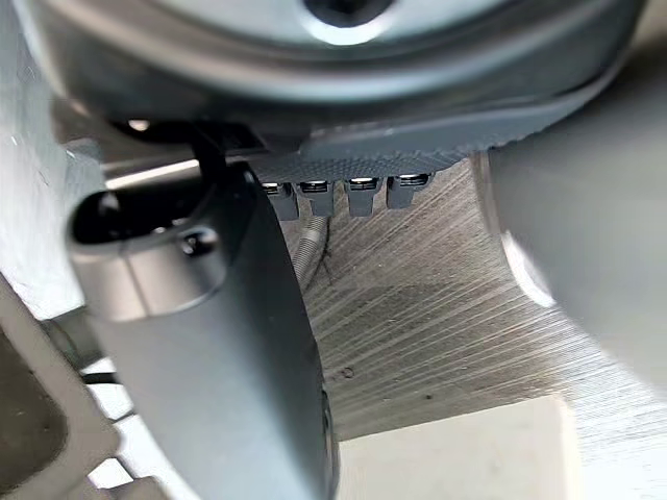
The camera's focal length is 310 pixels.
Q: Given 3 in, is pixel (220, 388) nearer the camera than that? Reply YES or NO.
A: YES.
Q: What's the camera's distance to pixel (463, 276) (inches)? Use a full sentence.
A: Seen from the camera, pixel (463, 276) lies at a depth of 24.7 in.
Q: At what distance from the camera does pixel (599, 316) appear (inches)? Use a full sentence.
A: The z-distance from the camera to pixel (599, 316) is 4.9 in.
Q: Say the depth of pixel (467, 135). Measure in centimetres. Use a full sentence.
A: The camera is separated from pixel (467, 135) by 6.3 cm.
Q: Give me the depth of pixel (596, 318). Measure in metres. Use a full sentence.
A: Looking through the camera, pixel (596, 318) is about 0.128 m away.
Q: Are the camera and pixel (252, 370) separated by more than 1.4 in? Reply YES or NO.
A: YES.
